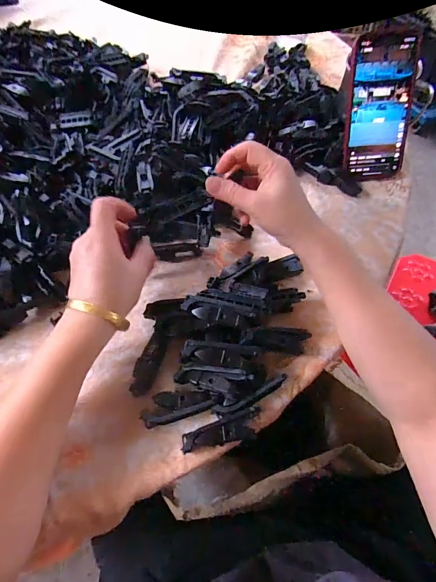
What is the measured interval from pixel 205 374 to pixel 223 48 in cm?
59.3

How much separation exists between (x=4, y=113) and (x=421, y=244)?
1.210 meters

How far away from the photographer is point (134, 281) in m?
0.295

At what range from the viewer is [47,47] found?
502 mm

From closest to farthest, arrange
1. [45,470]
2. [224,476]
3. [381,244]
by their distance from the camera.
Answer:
[45,470] → [381,244] → [224,476]

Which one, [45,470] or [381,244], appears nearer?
[45,470]

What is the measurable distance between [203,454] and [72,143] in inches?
16.86

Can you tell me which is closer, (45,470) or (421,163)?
(45,470)

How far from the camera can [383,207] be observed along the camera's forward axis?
0.411 meters

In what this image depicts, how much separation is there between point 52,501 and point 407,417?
0.318 metres

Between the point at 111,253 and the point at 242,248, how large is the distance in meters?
0.169

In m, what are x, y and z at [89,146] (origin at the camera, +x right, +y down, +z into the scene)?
(-0.168, -0.188, 0.425)

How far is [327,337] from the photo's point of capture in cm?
33.5

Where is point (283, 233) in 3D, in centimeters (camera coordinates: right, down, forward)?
(6.2, -5.5, 30.9)

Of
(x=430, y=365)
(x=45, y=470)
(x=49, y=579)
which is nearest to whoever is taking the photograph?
(x=45, y=470)

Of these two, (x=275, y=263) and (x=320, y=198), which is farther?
(x=320, y=198)

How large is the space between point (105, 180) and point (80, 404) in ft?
0.834

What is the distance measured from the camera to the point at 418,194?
1.139m

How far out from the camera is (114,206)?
0.286 metres

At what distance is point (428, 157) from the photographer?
1233mm

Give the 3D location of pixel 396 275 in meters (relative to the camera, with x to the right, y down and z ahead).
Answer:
(0.388, -0.034, 0.705)

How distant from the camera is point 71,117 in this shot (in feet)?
1.550

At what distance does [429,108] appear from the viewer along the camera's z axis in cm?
118.4
